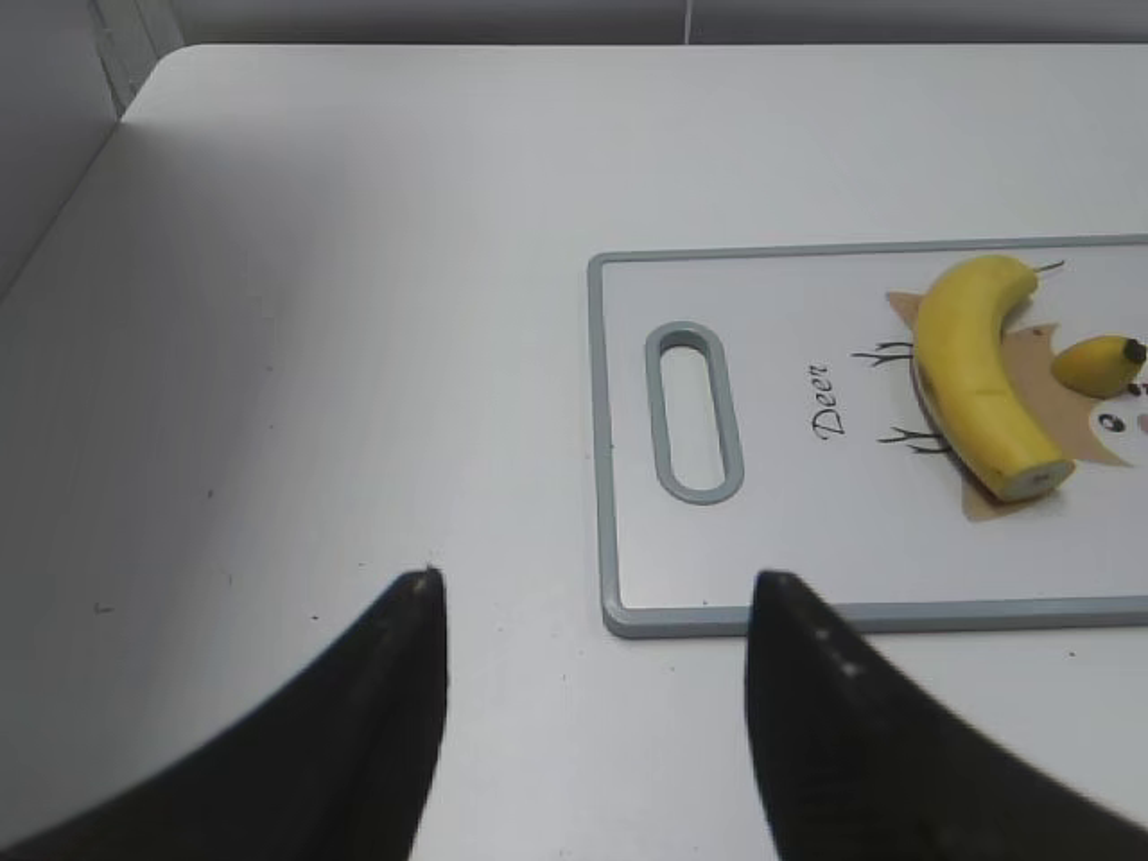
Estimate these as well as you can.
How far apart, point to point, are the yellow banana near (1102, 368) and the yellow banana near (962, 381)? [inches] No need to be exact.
~3 inches
